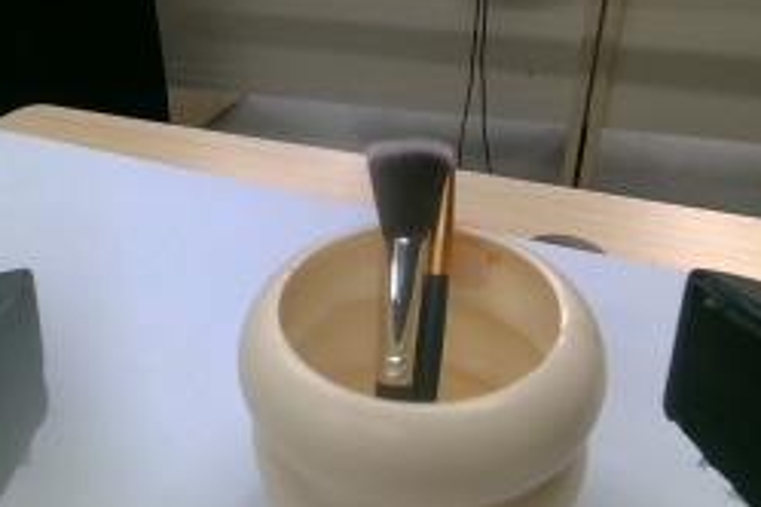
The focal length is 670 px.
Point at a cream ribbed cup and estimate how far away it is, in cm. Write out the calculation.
Location: (423, 490)
Endpoints: (255, 423), (591, 423)
Size in the image = 591 - 255 = 336 px
Actual size ≈ 8.6 cm
Depth = focal length × actual size / size in the image = 670 × 8.6 / 336 = 17.1 cm
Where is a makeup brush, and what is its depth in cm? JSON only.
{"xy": [411, 163], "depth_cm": 20.1}
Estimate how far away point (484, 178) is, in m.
0.478
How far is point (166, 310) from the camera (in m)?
0.351
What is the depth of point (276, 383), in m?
0.172
